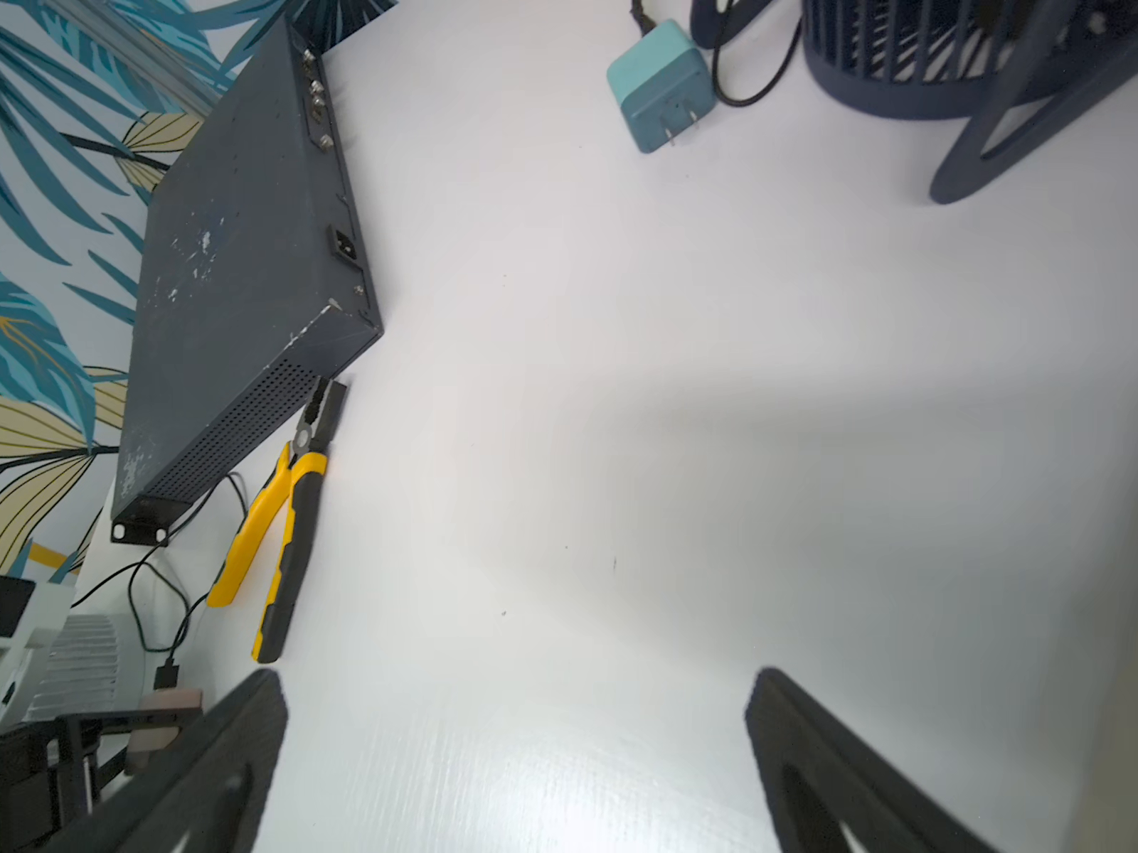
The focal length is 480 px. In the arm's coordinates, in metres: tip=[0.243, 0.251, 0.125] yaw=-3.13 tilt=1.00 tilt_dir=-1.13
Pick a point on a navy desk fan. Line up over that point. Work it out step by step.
Navy desk fan: at (902, 57)
Where the gripper would land: (676, 669)
Offset right in the picture ≈ 0.118 m
Offset up in the picture ≈ 0.201 m
Picture right, in the arm's axes = (cos(yaw), sin(yaw)) = (cos(-3.13), sin(-3.13)) = (-1.000, -0.012)
Picture up, in the arm's axes = (-sin(yaw), cos(yaw)) = (0.012, -1.000)
Move = offset right · picture right + offset up · picture up = 0.118 · (-1.000, -0.012) + 0.201 · (0.012, -1.000) = (-0.116, -0.202) m
Goal = tip + move = (0.243, 0.251) + (-0.116, -0.202) = (0.127, 0.049) m
Length of the move = √((-0.116)² + (-0.202)²) = 0.233 m
Lined up before the move (within 0.02 m)? 0.233 ≥ 0.02, so no
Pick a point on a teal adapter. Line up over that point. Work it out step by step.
Teal adapter: at (660, 75)
Where the gripper would land: (676, 669)
Offset right in the picture ≈ 0.034 m (as if seen from straight overhead; perspective puts the point's pixel left of the landing spot)
Offset up in the picture ≈ 0.246 m
Picture right, in the arm's axes = (cos(yaw), sin(yaw)) = (cos(-3.13), sin(-3.13)) = (-1.000, -0.012)
Picture up, in the arm's axes = (-sin(yaw), cos(yaw)) = (0.012, -1.000)
Move = offset right · picture right + offset up · picture up = 0.034 · (-1.000, -0.012) + 0.246 · (0.012, -1.000) = (-0.031, -0.246) m
Goal = tip + move = (0.243, 0.251) + (-0.031, -0.246) = (0.212, 0.005) m
Length of the move = √((-0.031)² + (-0.246)²) = 0.248 m
Lined up before the move (within 0.02 m)? 0.248 ≥ 0.02, so no
